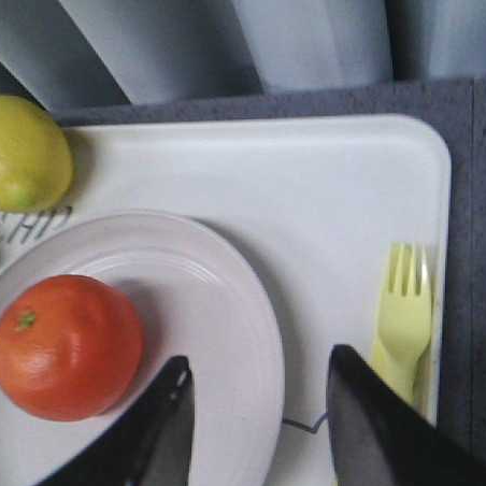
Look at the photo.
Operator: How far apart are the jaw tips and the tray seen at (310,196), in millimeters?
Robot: Around 187 mm
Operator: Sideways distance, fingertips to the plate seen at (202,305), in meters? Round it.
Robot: 0.03 m left
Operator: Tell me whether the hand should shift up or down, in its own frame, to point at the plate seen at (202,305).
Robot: Down
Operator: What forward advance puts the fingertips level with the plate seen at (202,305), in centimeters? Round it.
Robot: Around 15 cm
